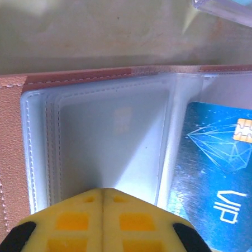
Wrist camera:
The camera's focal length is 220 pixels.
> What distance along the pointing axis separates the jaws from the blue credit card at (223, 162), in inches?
0.5 inches
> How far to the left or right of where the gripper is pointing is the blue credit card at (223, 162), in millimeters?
57 millimeters right
